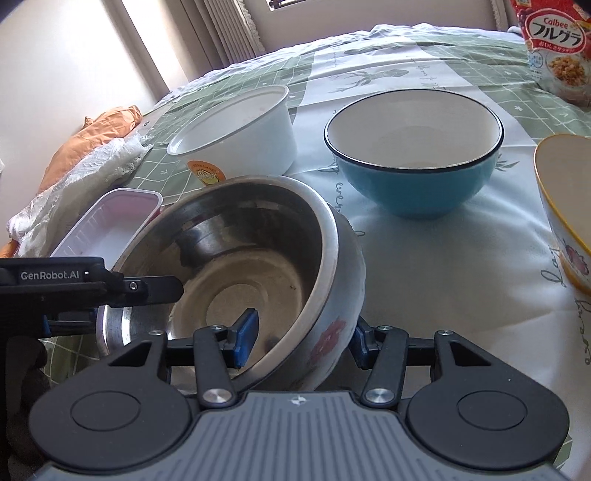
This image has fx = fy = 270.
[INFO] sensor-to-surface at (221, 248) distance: 19 centimeters.
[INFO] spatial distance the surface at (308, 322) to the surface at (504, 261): 15 centimeters.
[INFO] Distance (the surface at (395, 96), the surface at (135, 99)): 167 centimeters.
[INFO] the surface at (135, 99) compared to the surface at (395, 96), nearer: The surface at (395, 96).
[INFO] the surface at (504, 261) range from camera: 15 centimeters.
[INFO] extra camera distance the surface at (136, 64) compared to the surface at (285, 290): 105 centimeters.
